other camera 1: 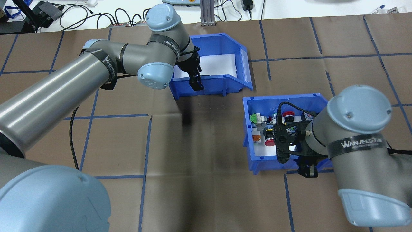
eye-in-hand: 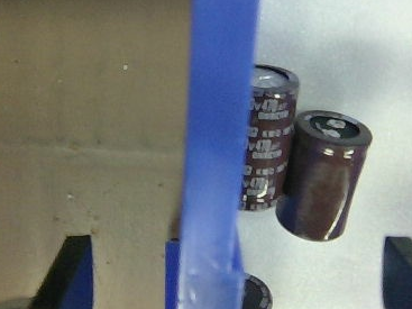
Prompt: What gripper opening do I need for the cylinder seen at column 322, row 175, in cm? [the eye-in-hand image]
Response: 2.9 cm

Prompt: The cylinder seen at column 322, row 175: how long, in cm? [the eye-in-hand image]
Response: 5.7 cm

